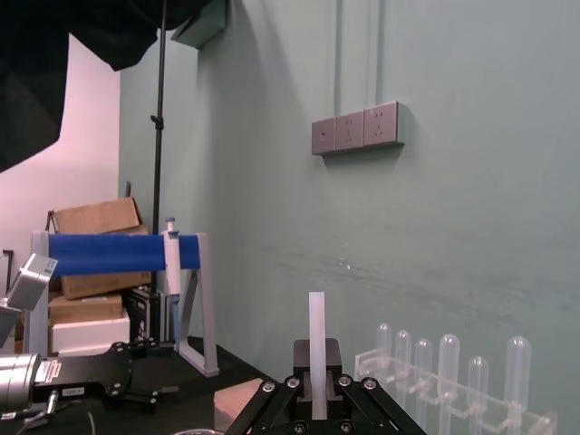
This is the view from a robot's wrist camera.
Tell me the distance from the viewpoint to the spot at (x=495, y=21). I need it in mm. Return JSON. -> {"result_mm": 642}
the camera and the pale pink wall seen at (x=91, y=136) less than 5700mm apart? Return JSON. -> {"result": true}
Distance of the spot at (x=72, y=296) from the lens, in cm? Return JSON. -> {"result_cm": 170.5}
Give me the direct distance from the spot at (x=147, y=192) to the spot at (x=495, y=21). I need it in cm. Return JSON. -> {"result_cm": 190.4}
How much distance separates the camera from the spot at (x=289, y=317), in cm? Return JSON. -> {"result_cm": 107.4}
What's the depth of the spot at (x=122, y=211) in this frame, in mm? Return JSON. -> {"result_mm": 1763}
